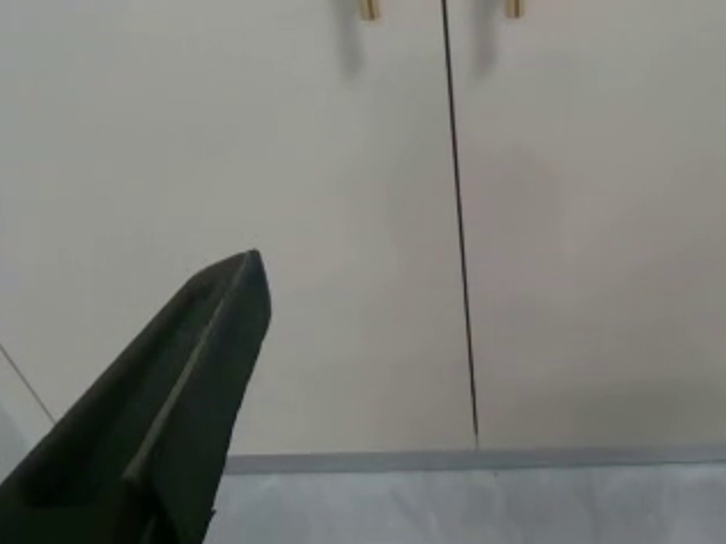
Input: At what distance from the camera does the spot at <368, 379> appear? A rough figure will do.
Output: 670 millimeters
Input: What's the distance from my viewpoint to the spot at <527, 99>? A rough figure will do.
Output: 463 millimeters
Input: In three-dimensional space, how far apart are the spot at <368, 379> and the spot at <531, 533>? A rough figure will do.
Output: 269 millimeters
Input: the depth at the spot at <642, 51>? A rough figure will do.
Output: 432 millimeters
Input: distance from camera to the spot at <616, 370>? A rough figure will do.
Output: 631 millimeters
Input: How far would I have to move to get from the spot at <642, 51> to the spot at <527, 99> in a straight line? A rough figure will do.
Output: 75 millimeters
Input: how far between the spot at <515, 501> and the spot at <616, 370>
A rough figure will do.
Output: 242 millimeters
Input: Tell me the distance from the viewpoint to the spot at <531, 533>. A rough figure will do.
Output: 768 millimeters
